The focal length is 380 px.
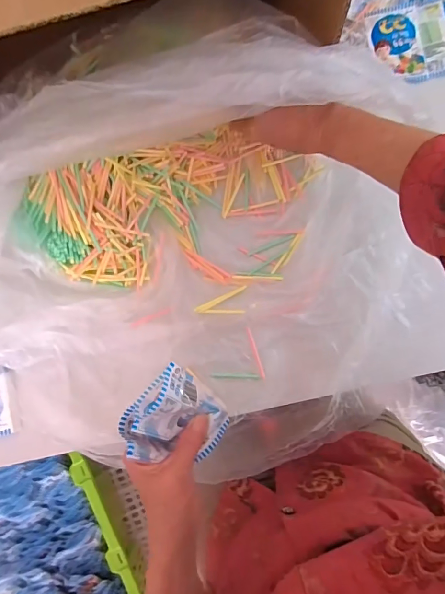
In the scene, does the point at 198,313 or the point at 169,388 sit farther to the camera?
the point at 198,313

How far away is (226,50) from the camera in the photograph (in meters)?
0.352

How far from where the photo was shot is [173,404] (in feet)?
0.992

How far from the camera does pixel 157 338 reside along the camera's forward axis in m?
0.461

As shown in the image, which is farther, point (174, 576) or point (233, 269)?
point (233, 269)

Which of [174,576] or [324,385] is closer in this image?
[174,576]

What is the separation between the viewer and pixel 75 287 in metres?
0.465

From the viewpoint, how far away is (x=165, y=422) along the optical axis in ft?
1.035

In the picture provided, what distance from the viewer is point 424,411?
0.895 metres

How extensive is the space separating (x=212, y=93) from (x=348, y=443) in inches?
17.47

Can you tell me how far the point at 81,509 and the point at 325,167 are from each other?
64.8cm

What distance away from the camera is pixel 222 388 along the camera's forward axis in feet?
1.500

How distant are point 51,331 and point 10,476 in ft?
1.199

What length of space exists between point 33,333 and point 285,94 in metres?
0.366

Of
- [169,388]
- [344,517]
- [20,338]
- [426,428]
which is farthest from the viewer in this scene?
[426,428]

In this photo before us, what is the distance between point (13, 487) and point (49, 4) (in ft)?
2.238

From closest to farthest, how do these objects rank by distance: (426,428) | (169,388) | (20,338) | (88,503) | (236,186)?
(169,388) < (20,338) < (236,186) < (88,503) < (426,428)

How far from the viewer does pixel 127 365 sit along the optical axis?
0.463 m

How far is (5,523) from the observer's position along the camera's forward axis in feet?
2.034

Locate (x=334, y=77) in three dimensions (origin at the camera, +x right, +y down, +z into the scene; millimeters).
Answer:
(94, -185, 327)

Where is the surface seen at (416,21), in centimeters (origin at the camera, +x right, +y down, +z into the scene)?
(25.4, -36.0, 51.0)

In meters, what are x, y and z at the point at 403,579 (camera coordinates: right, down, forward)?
(0.115, 0.180, 0.231)

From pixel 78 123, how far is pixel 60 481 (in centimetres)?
56.8
